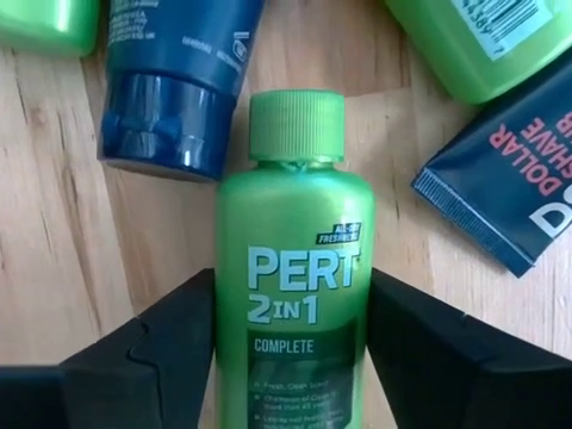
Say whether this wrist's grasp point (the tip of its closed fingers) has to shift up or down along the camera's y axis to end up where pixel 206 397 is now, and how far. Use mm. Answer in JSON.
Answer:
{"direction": "down", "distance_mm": 35}

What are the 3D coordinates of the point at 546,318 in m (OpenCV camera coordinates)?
(0.076, 0.031, 0.118)

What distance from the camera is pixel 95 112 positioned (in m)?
0.100

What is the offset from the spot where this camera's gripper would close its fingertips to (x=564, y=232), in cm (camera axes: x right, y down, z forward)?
(7.7, -1.3, 0.6)

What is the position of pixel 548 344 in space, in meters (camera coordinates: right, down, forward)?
(0.077, 0.039, 0.120)

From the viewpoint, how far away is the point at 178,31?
0.077m

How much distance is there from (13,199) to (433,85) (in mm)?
119

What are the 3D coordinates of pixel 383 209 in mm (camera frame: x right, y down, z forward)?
(27, -2, 110)

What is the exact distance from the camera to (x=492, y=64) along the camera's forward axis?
0.288 ft

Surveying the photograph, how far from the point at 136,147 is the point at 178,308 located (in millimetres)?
34

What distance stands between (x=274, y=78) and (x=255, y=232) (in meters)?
0.046

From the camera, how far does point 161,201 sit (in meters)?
0.104

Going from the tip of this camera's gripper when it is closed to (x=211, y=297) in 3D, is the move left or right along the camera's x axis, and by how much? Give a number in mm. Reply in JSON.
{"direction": "left", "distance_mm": 20}

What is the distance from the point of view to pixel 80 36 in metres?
0.084

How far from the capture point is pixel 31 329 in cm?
10.5

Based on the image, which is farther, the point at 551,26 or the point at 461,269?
the point at 461,269

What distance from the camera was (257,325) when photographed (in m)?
0.084

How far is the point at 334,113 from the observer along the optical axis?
0.281ft

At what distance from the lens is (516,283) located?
116mm

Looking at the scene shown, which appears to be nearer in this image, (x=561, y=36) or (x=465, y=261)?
(x=561, y=36)

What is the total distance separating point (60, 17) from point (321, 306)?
84 mm

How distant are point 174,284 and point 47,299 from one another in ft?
0.121

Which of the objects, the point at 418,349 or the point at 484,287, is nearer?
the point at 418,349

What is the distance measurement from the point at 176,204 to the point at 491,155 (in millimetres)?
82

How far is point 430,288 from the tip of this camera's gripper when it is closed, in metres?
0.040
